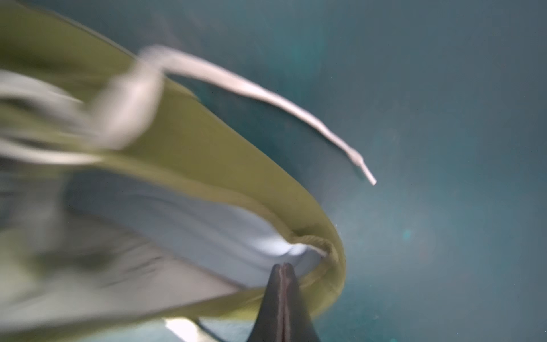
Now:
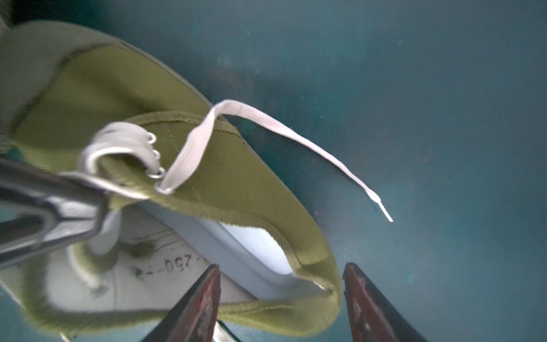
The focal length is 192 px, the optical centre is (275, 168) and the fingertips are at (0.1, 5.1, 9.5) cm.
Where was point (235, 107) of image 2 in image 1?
[185, 66]
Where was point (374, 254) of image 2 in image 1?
[364, 217]
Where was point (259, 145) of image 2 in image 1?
[223, 111]
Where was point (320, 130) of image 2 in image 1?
[287, 86]
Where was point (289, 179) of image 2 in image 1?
[264, 146]
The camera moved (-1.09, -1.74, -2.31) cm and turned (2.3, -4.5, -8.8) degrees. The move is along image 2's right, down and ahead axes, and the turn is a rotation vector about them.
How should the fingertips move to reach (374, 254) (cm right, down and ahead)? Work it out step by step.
Match in image 1: (364, 217)
Lens distortion: small, but non-square pixels can throw off triangulation
Depth ≈ 19.3 cm
Right of the camera ≈ 10.0 cm
Down from the camera ≈ 8.1 cm
Offset = (right, down, depth) − fingertips = (10.0, 8.1, 19.3) − (0.1, 5.1, 9.5) = (9.9, 3.0, 9.8) cm
Between the fingers? no
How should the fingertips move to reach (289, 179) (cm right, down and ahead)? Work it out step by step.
Match in image 1: (264, 146)
Lens distortion: small, but non-square pixels can throw off triangulation
Depth ≈ 17.9 cm
Right of the camera ≈ 1.4 cm
Down from the camera ≈ 0.9 cm
Offset = (right, down, depth) − fingertips = (1.4, 0.9, 17.9) − (0.1, 5.1, 9.5) = (1.3, -4.2, 8.4) cm
Between the fingers? no
